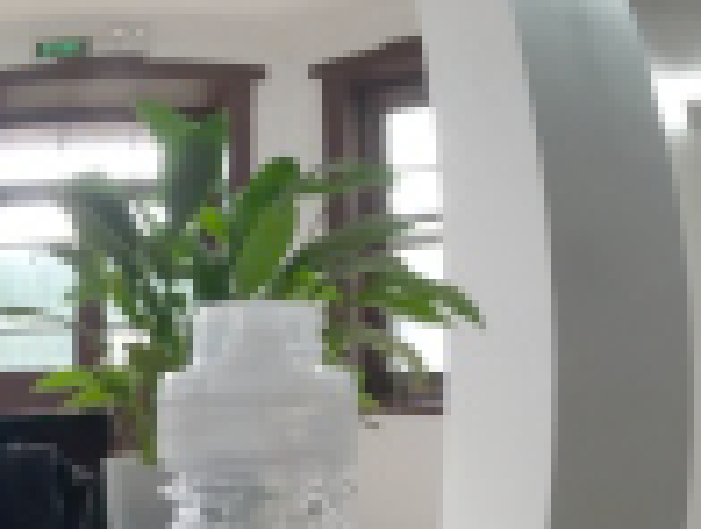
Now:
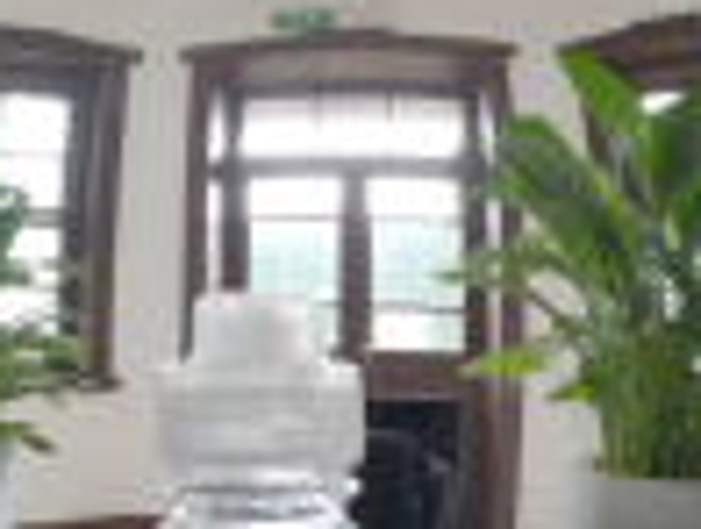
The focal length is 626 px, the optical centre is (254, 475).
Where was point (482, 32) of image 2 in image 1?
[231, 55]
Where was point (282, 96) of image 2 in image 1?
[34, 123]
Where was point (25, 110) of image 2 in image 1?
out of view
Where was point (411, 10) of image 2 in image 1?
[166, 37]
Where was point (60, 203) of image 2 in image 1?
out of view
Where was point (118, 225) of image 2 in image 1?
out of view
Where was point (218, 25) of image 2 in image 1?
out of view
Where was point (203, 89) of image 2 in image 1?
out of view
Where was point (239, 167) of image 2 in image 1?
out of view
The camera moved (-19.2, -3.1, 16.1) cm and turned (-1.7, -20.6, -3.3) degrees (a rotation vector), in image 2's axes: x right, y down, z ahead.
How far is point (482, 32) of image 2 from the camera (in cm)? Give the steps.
Match in image 1: (231, 55)
Lens distortion: too large to triangulate
Depth by eye ~ 269.4 cm
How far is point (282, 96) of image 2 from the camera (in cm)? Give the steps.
Match in image 1: (34, 123)
Lens distortion: too large to triangulate
Depth by eye ~ 332.1 cm
